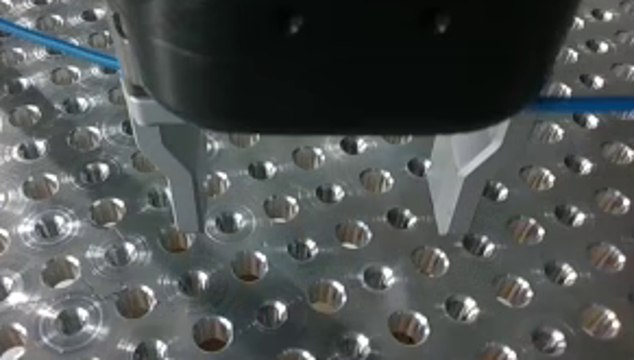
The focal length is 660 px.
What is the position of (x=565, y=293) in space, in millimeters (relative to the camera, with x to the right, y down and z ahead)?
(60, 27, 164)

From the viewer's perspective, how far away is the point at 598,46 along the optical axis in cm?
23.5

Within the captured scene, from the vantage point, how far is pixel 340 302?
6.19 inches

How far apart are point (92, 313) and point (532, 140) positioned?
131 millimetres

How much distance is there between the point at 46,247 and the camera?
159 mm

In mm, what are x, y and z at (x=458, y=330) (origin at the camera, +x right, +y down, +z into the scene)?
(32, 35, 155)

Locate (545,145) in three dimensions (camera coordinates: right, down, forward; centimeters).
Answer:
(6.6, -1.0, 19.8)

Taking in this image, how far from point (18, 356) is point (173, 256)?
0.041m

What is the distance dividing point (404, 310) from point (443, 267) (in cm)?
1.8

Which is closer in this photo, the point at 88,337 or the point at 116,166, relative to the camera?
the point at 88,337

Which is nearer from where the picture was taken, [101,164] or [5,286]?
[5,286]

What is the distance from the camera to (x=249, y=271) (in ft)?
0.540

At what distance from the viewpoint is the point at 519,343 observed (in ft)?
0.506

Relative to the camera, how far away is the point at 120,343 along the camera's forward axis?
0.144 meters

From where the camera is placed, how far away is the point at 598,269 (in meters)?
0.170

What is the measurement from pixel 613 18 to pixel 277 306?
16.9 centimetres

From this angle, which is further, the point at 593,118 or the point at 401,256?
the point at 593,118

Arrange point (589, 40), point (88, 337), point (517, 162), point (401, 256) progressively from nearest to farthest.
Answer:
point (88, 337)
point (401, 256)
point (517, 162)
point (589, 40)

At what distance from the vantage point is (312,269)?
6.38 inches

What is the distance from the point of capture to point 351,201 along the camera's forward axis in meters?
0.177

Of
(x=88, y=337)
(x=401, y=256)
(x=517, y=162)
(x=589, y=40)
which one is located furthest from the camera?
(x=589, y=40)

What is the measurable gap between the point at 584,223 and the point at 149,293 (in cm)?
11.4

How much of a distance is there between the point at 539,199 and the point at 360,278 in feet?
0.187
